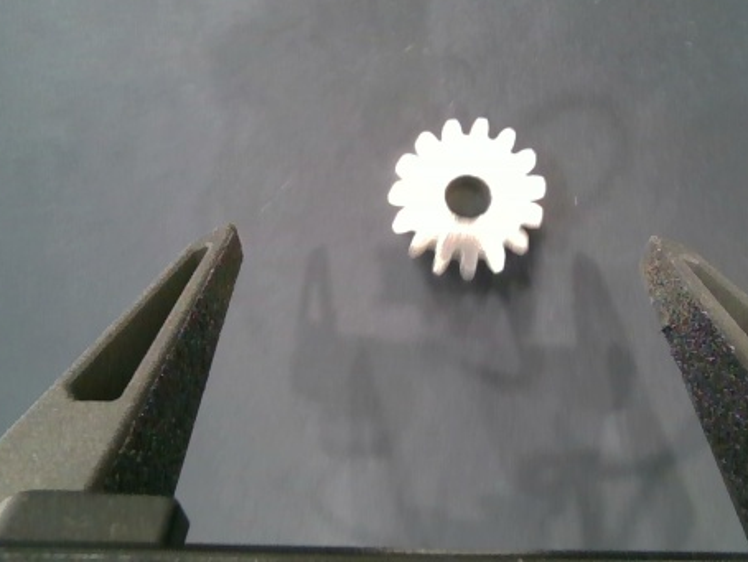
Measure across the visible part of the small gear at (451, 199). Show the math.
Physical span ~ 4.8 cm
Edges: (389, 199), (537, 199)
Apparent span = 537 - 389 = 148 px
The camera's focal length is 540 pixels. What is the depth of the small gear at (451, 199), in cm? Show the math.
Depth = focal length * physical span / apparent span = 540 * 4.8 / 148 = 17.5 cm
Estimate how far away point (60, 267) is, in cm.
21.8
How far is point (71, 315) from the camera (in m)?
0.22
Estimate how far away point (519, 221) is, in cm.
17.1
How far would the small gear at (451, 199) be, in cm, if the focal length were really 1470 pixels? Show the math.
Depth = focal length * physical span / apparent span = 1470 * 4.8 / 148 = 47.7 cm
